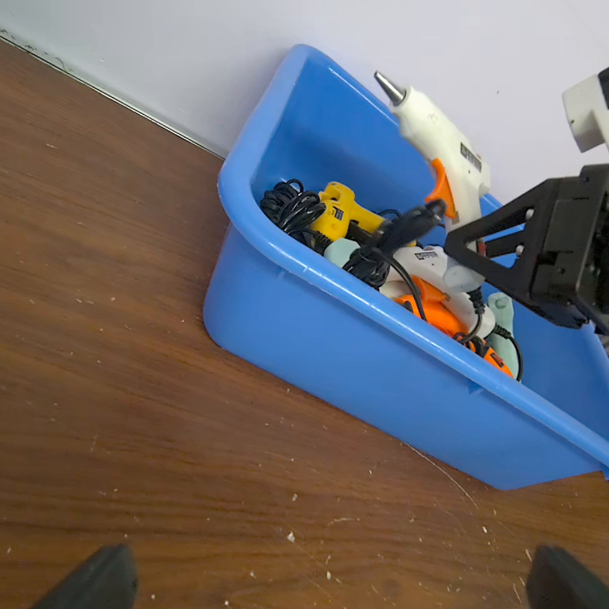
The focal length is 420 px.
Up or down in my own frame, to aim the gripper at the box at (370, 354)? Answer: Down
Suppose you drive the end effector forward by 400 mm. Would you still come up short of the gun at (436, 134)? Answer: No
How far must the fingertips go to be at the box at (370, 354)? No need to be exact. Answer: 18 cm
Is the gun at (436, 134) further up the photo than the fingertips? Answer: Yes
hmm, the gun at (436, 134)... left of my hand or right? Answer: Right
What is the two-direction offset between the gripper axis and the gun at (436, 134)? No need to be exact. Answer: Right: 8 cm and up: 6 cm
